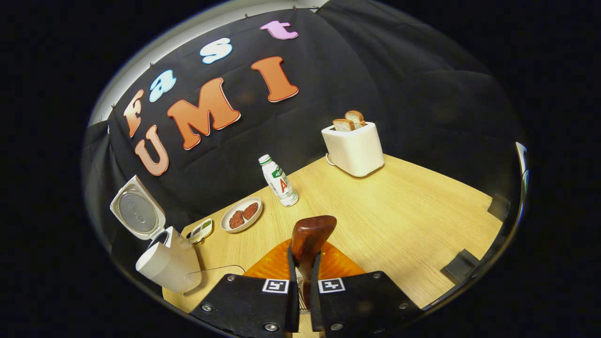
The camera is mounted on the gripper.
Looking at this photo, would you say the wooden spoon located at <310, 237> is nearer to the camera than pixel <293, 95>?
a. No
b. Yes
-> b.
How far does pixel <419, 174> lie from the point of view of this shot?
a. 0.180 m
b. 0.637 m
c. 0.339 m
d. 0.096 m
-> c.
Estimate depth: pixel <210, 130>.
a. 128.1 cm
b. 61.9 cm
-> b.
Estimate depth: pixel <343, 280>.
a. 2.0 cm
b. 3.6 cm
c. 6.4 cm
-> c.
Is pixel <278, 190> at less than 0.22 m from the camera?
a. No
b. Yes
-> a.
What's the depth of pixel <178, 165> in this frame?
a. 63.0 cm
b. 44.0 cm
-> a.
